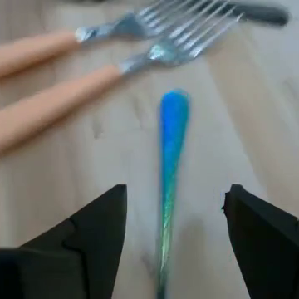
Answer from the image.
how far is the hand from the slim blue-handled fork at column 169, row 158 at the finger tips
Looks like 4.6 cm.
